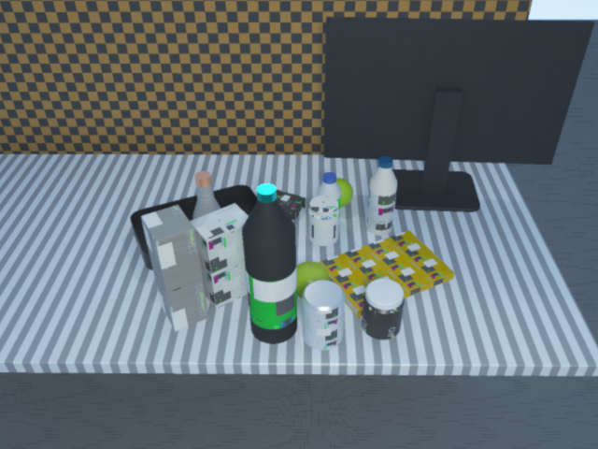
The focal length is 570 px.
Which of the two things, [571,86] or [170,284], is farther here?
[571,86]

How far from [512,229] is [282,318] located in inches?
24.17

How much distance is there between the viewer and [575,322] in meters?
1.066

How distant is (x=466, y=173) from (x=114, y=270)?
0.894 meters

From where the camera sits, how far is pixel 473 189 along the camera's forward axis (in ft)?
4.603

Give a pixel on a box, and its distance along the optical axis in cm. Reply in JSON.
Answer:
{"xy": [176, 266], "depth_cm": 97.6}

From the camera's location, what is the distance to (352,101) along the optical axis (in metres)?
1.280

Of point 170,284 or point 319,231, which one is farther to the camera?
point 319,231

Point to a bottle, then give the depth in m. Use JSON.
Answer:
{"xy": [270, 268], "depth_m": 0.921}

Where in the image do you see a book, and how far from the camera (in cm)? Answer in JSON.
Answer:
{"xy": [388, 263], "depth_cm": 117.9}

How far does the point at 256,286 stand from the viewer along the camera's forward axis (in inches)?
37.58

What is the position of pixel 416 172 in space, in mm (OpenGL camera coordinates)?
(305, 134, -1467)

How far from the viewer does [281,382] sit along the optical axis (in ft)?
6.857

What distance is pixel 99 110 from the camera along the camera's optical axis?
1566 millimetres

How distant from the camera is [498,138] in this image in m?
1.308

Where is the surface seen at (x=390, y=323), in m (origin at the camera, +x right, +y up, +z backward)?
(0.162, -0.175, -1.004)

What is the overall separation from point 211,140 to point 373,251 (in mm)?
647

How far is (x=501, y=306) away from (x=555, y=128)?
0.459 metres

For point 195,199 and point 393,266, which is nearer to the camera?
point 393,266

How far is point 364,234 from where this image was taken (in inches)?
50.52
